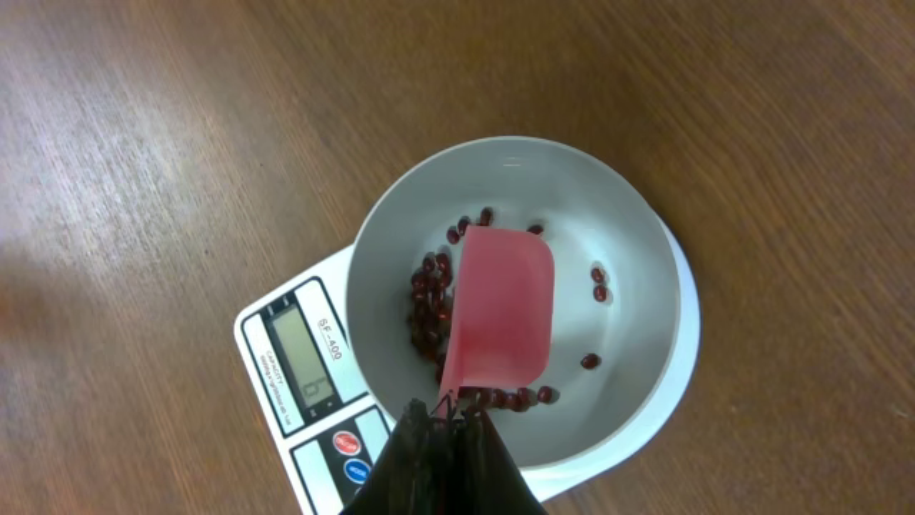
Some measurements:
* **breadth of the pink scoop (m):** 0.029
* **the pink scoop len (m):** 0.047
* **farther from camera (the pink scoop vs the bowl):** bowl
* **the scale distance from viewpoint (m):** 0.234
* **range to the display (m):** 0.244
